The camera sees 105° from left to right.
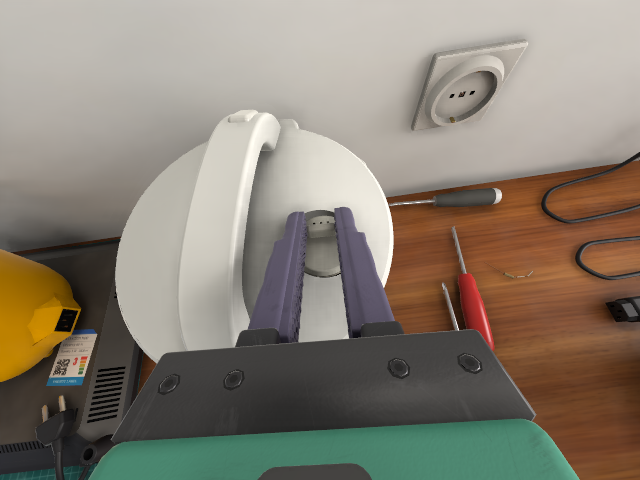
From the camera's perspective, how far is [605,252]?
0.356m

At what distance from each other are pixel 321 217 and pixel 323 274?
0.042 metres

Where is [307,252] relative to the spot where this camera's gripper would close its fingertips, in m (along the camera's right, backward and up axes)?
(-0.009, -0.001, -0.022)

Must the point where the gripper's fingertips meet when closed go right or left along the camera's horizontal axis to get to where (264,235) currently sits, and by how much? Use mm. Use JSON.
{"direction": "left", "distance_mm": 39}

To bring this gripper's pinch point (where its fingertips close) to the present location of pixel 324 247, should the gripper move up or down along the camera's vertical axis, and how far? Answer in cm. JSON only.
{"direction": "down", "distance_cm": 1.8}

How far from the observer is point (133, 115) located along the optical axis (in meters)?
0.244

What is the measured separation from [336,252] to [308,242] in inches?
0.82

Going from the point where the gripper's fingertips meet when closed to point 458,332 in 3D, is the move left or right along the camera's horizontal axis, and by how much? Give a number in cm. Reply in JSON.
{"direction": "right", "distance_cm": 3.3}

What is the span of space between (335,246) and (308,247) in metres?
0.019

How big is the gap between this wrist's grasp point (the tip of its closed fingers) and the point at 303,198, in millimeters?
26

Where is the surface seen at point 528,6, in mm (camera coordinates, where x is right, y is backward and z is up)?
(170, -199, 190)

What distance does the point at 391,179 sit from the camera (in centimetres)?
39.4

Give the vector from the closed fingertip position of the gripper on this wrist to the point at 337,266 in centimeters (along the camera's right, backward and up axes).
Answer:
(1.1, 0.4, -3.1)

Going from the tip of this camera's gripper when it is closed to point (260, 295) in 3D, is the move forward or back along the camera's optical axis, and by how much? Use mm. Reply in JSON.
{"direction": "back", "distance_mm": 73}

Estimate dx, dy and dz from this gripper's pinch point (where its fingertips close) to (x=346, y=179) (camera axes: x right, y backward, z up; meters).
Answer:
(0.021, -0.028, 0.035)

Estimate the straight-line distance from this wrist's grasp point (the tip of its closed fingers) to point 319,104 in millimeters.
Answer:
157

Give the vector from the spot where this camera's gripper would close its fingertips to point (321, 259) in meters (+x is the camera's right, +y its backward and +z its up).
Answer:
(0.001, 0.002, -0.026)

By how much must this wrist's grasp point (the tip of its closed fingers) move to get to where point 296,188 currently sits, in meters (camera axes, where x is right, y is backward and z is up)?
(-0.018, -0.019, 0.026)

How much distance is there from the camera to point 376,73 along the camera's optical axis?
0.235 m

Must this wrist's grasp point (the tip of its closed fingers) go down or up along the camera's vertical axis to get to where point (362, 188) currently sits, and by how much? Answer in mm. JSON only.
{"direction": "up", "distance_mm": 28}
